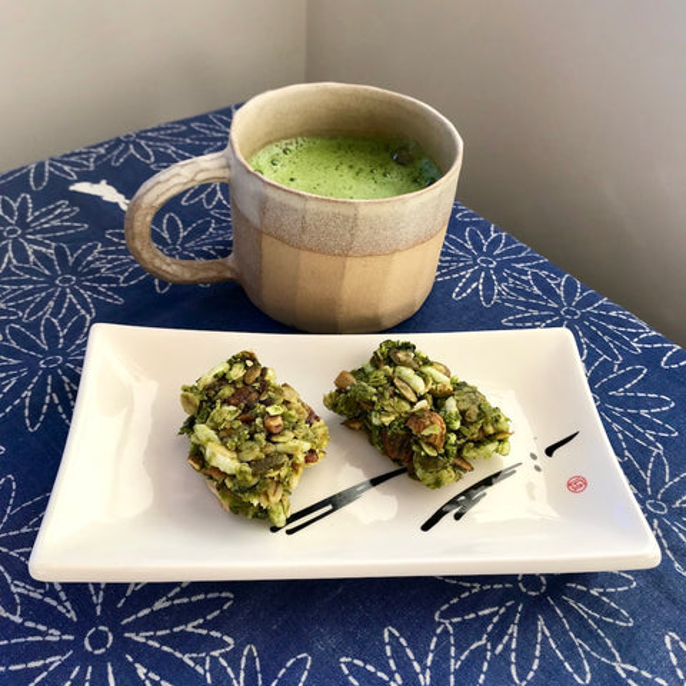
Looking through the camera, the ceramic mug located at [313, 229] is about 16.5 in away.
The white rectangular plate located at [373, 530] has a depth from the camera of 15.0 in.
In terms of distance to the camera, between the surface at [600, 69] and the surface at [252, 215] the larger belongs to the surface at [600, 69].
